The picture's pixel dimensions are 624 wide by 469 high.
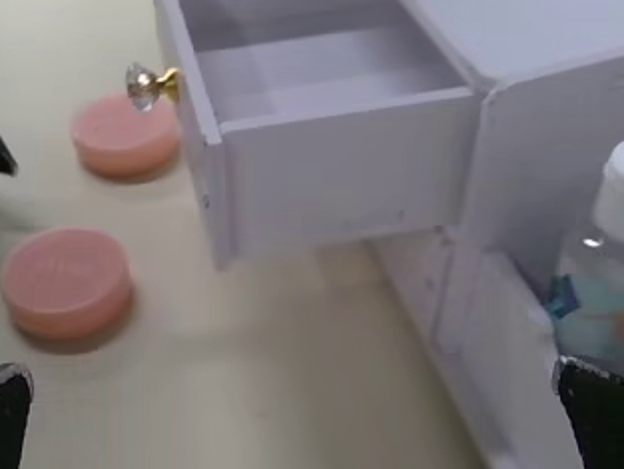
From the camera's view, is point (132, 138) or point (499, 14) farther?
point (132, 138)

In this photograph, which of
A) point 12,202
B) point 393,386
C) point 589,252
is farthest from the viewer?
point 12,202

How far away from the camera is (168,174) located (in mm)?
423

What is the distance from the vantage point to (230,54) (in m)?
0.35

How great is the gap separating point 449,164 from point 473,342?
69mm

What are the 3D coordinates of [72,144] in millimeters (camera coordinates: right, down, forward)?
(-136, -51, 440)

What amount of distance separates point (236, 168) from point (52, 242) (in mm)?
147

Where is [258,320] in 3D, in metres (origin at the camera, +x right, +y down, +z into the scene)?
(-0.024, 0.038, 0.343)

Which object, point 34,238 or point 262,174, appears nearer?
point 262,174

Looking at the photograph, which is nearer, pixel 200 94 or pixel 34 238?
pixel 200 94

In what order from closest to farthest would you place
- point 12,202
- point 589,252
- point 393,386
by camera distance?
point 589,252 < point 393,386 < point 12,202

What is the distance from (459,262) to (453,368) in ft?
0.14

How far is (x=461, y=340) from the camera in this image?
30.3 centimetres

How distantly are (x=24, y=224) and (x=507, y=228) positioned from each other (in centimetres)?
23.8

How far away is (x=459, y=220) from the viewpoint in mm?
285

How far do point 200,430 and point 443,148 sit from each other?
0.454 feet

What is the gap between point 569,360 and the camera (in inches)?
4.18

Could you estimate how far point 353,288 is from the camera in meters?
0.36

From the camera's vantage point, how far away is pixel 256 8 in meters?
0.36

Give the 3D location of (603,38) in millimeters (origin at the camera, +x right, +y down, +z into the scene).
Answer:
(93, -62, 271)

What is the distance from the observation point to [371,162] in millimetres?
259

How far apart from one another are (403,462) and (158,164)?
0.714 ft

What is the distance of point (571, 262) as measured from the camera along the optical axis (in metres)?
0.25
